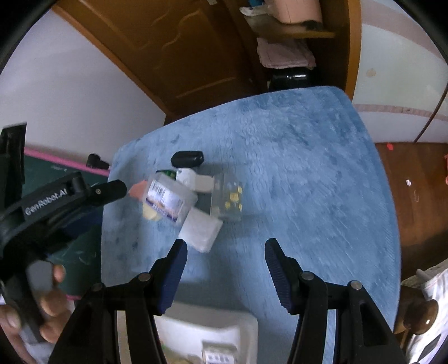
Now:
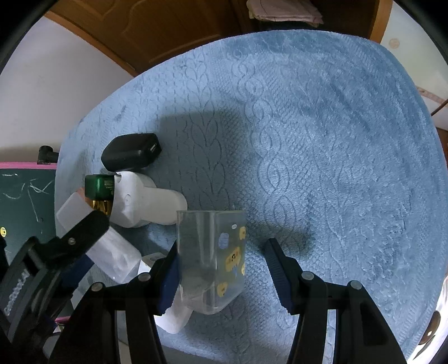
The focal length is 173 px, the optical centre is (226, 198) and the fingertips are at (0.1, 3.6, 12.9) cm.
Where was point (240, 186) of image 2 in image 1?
[241, 174]
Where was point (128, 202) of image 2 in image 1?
[185, 183]
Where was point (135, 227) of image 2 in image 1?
[192, 193]
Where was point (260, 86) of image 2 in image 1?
[253, 129]
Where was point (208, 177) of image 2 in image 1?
[227, 172]
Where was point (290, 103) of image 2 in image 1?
[267, 137]
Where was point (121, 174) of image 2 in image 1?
[181, 170]
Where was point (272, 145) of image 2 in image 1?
[257, 156]
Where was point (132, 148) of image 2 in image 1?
[191, 156]
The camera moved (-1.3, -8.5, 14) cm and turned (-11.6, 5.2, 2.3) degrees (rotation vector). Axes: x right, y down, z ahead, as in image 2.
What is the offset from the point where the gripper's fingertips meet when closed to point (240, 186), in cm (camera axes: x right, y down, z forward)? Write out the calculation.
In image 1: (241, 174)
Lens distortion: small
With the camera's turn undone = (241, 174) rotated by (11.6, -5.2, -2.3) degrees = (224, 137)
Shift in y = 137 - 186 = -49 px
Pixels from centre = 137 - 198 = -61 px
Depth = (focal length · move down - pixels from centre · move ahead) / shift = (173 · (-8.5) - (-61) · 14) / (-49) = (-1470.5 - (-854)) / (-49) = -616.5 / (-49) = 12.6 cm
Right of the camera = (x - centre x) · depth / focal length = (240 - 226) · 12.6 / 173 = 1.0 cm
Down from the camera = (y - centre y) · depth / focal length = (186 - 198) · 12.6 / 173 = -0.9 cm
Offset = (right, down, depth) - fingertips = (1.0, -0.9, 12.6) - (0.1, 3.6, 12.9) = (0.9, -4.5, -0.3) cm
Would the fingertips close on that exact spot? no
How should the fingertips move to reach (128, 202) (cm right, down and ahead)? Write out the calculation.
In image 1: (185, 183)
Lens distortion: significant, but it mostly cancels in the depth
With the camera's turn undone = (185, 183) rotated by (11.6, -5.2, -2.3) degrees = (165, 148)
Shift in y = 148 - 202 = -54 px
Pixels from centre = 148 - 198 = -50 px
Depth = (focal length · move down - pixels from centre · move ahead) / shift = (173 · (-8.5) - (-50) · 14) / (-54) = (-1470.5 - (-700)) / (-54) = -770.5 / (-54) = 14.3 cm
Right of the camera ≈ -9.2 cm
Down from the camera ≈ 0.4 cm
Offset = (right, down, depth) - fingertips = (-9.2, 0.4, 14.3) - (0.1, 3.6, 12.9) = (-9.3, -3.2, 1.4) cm
Would the fingertips close on that exact spot? no
